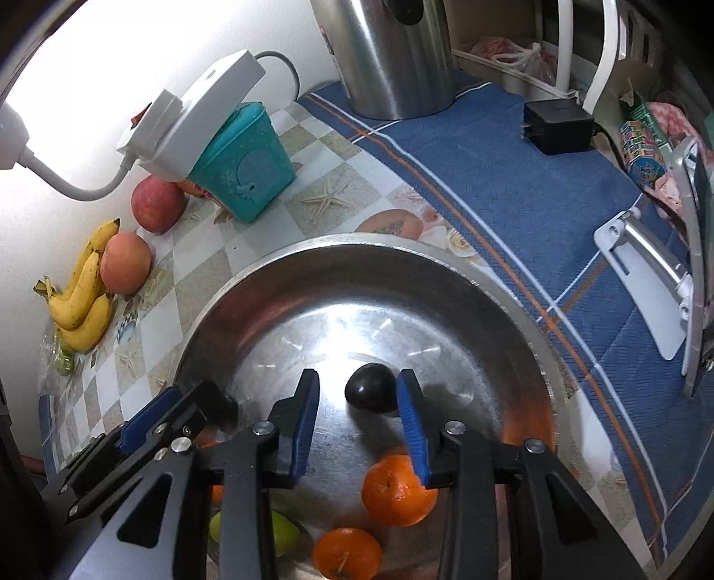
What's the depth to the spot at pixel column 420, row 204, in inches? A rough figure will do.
Its depth is about 7 in.

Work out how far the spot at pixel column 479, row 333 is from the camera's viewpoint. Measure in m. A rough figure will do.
Roughly 0.13 m from the viewpoint.

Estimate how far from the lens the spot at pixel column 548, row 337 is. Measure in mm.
The spot at pixel column 548, row 337 sits about 129 mm away.

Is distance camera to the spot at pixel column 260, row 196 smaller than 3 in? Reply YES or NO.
NO

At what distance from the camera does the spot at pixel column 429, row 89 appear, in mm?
Maybe 200 mm.

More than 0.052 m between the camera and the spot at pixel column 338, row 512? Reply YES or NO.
YES

